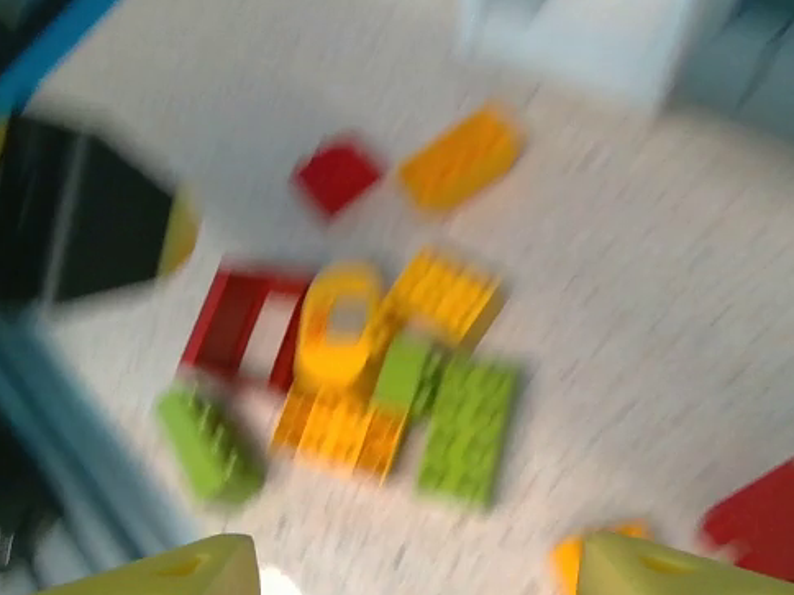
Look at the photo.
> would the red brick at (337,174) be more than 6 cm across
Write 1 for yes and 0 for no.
0
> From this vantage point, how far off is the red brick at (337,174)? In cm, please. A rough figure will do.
37 cm
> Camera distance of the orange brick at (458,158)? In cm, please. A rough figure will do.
34 cm
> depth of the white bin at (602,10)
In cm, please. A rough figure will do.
37 cm
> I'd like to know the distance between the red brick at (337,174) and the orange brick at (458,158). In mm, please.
73 mm
